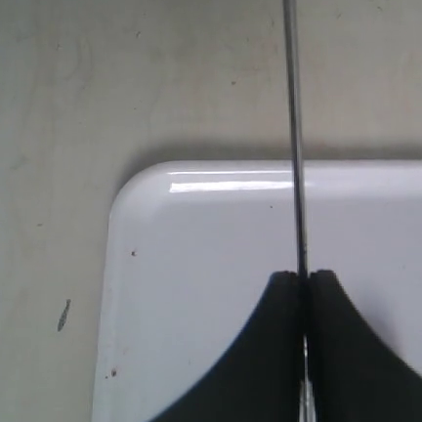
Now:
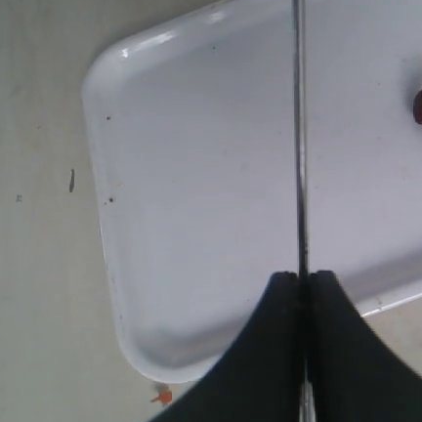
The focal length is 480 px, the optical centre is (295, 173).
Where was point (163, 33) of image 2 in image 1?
[224, 172]
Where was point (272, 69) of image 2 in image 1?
[329, 262]
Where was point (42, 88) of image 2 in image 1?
[58, 175]
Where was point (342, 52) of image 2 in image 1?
[404, 271]
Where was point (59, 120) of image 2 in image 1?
[68, 227]
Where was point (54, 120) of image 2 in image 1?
[62, 224]
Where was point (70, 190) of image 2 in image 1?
[59, 329]
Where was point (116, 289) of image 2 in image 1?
out of view
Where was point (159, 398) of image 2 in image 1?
out of view
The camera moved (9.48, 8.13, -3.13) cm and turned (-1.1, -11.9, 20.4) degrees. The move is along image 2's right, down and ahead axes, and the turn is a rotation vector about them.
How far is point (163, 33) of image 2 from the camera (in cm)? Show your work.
In image 1: (224, 172)
Lens distortion: small
With the camera's turn undone = (224, 172) rotated by (1.1, 11.9, -20.4) degrees = (325, 170)
Shift in x = 325 - 163 = 162 px
Pixels from centre = 325 - 295 = 30 px
Depth = (focal length * move right - pixels from centre * move ahead) / shift = (480 * 9.48 - 30 * (-3.13)) / 162 = (4550.4 - (-93.9)) / 162 = 4644.3 / 162 = 28.7 cm
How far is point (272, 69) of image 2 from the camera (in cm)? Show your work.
In image 1: (329, 262)
Lens distortion: small
With the camera's turn undone = (329, 262) rotated by (1.1, 11.9, -20.4) degrees = (459, 220)
Shift in x = 459 - 272 = 187 px
Pixels from centre = 459 - 295 = 164 px
Depth = (focal length * move right - pixels from centre * move ahead) / shift = (480 * 9.48 - 164 * (-3.13)) / 187 = (4550.4 - (-513.32)) / 187 = 5063.72 / 187 = 27.1 cm
